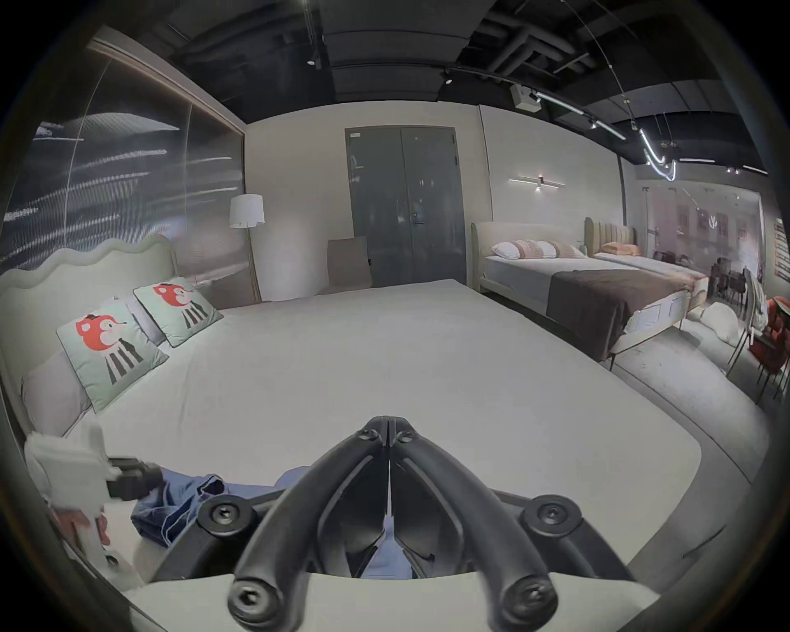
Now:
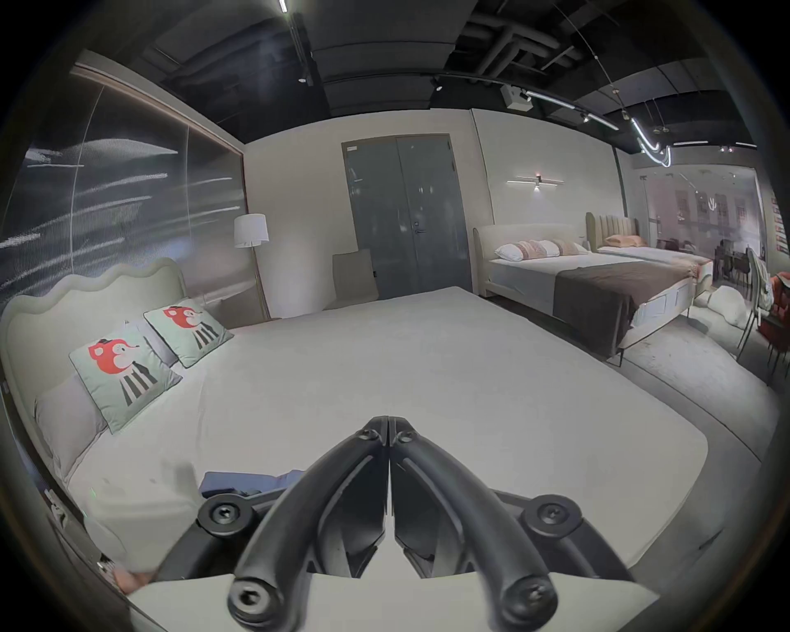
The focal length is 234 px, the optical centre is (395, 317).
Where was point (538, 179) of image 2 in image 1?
[540, 180]
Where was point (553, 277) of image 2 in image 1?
[549, 278]
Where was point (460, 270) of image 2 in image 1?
[455, 264]
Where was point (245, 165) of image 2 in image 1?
[245, 145]
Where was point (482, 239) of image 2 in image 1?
[479, 235]
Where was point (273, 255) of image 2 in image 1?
[267, 238]
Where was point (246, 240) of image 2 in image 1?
[241, 221]
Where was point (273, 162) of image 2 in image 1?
[274, 144]
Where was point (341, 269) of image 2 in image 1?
[336, 255]
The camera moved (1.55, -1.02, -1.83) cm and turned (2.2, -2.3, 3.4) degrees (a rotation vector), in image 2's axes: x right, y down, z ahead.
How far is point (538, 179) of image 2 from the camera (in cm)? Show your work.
Same point in image 1: (540, 180)
Lens distortion: too large to triangulate
Estimated depth ≈ 274.3 cm
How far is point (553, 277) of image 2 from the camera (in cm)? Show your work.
Same point in image 1: (549, 278)
Lens distortion: too large to triangulate
Estimated depth ≈ 159.7 cm
